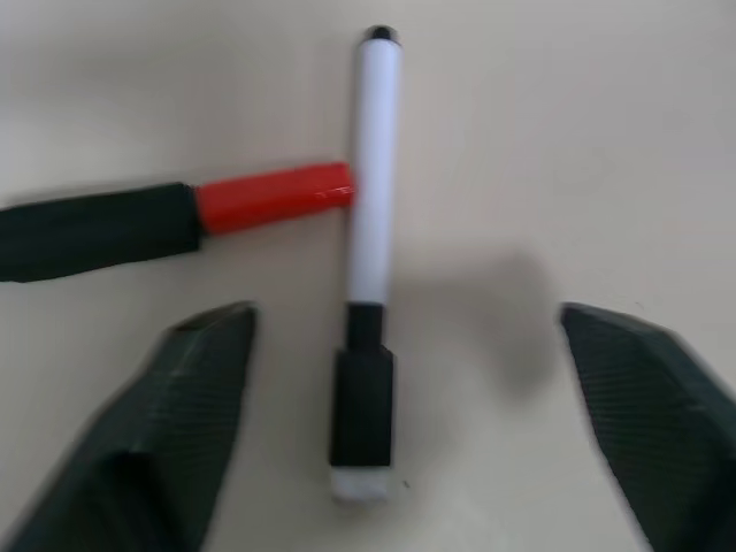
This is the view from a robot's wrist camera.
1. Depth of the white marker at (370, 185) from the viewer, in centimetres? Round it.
Looks like 11 centimetres.
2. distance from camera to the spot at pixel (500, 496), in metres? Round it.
It's 0.10 metres away.
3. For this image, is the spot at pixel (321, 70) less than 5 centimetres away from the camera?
Nope
